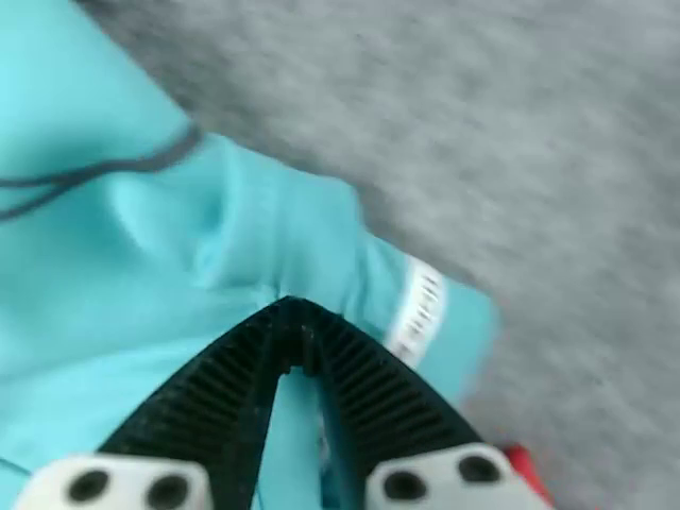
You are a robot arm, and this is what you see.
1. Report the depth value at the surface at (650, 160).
About 11.4 cm.
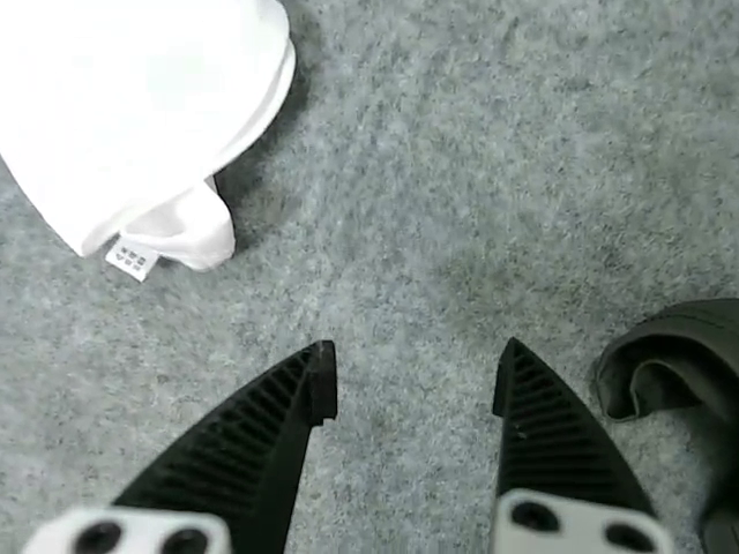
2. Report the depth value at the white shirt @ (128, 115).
About 14.9 cm.
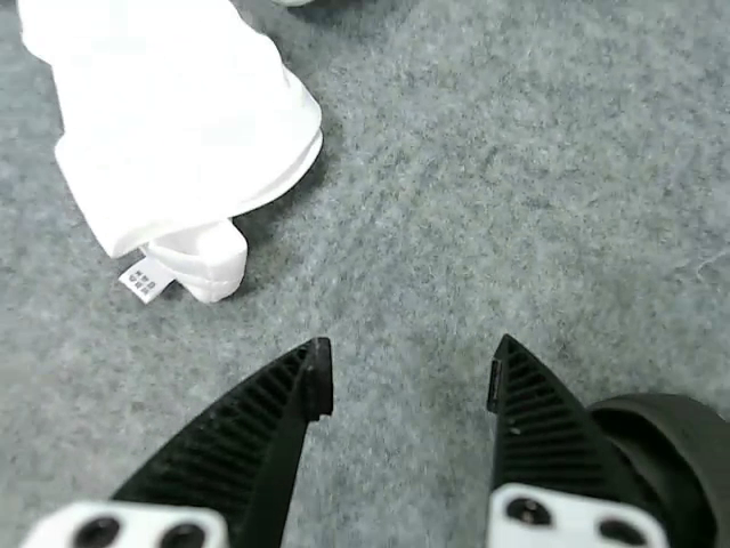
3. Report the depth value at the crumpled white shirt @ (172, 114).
About 18.2 cm.
